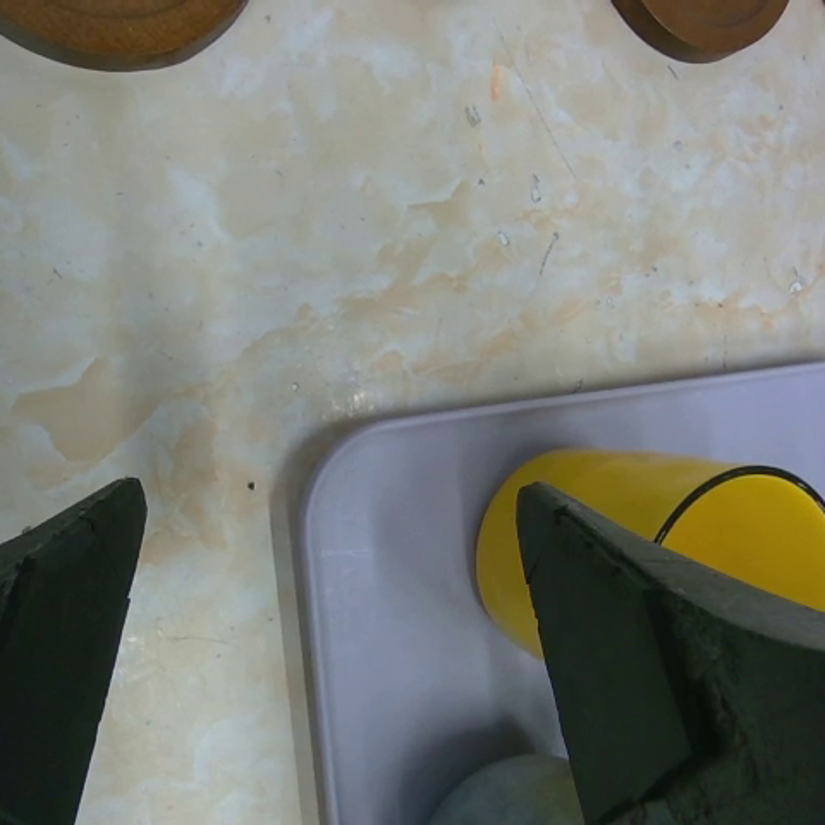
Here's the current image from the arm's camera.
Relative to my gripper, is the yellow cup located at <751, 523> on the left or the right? Right.
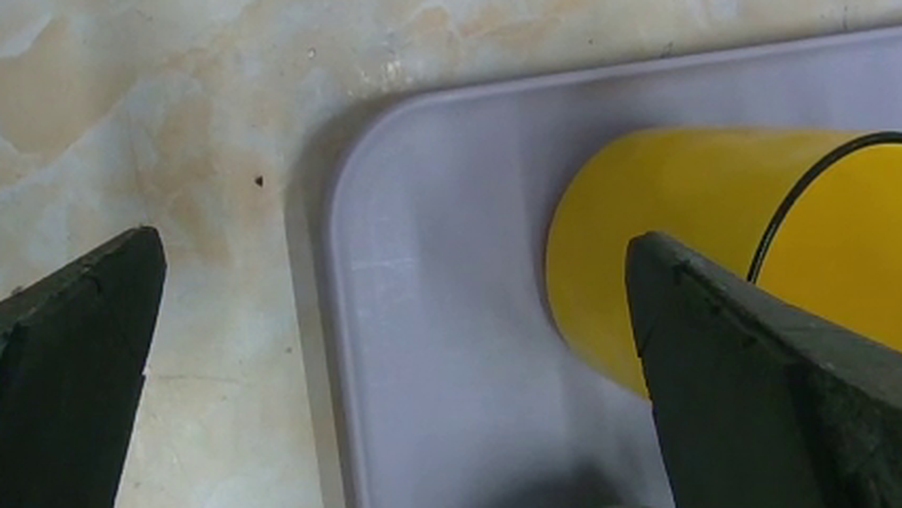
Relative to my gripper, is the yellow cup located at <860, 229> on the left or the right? Right.
